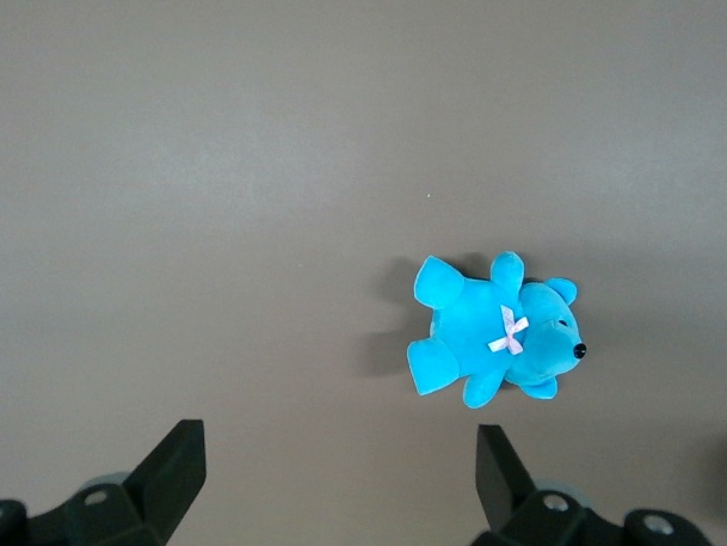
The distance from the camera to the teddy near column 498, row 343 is 46.9 cm.
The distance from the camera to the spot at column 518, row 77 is 51.0 cm.
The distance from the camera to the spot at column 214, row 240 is 55.4 cm.
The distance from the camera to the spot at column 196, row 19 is 51.7 cm.
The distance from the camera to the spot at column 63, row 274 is 57.0 cm.
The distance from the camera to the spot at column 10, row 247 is 57.0 cm.
